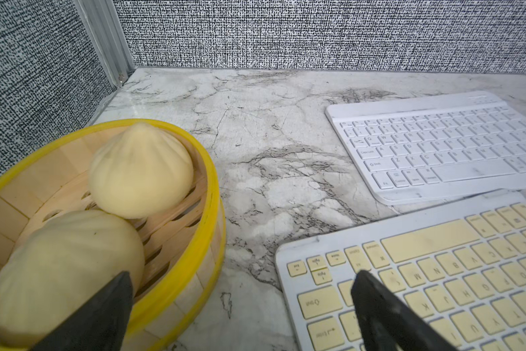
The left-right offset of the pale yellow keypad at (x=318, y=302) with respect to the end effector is 57 mm right.
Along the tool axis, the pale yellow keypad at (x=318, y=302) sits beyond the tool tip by 34 mm.
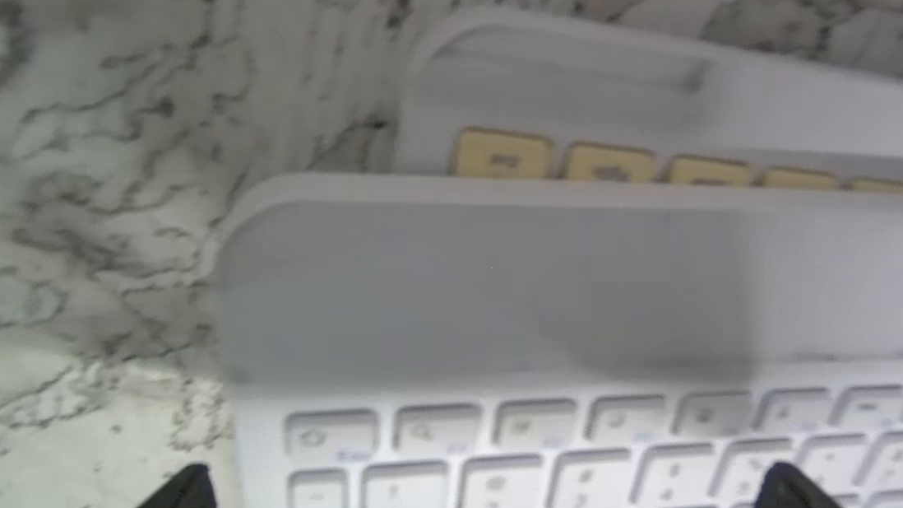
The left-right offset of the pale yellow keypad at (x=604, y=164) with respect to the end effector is 19 mm right.
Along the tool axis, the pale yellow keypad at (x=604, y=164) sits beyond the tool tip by 13 mm.
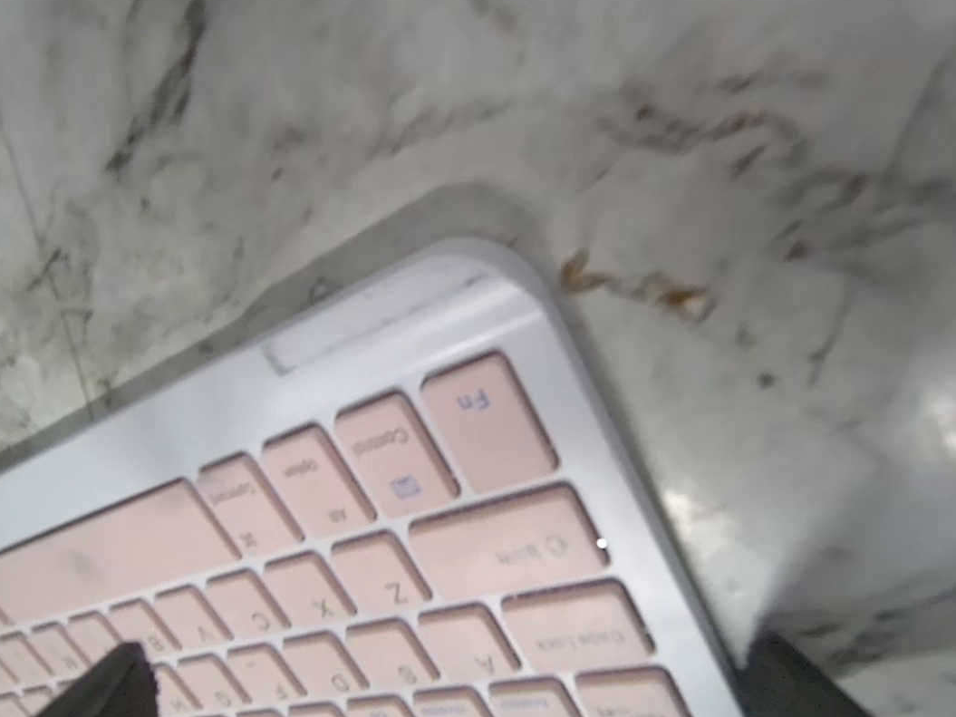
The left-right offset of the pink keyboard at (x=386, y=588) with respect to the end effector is 13 mm left.
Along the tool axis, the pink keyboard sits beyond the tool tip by 15 mm.
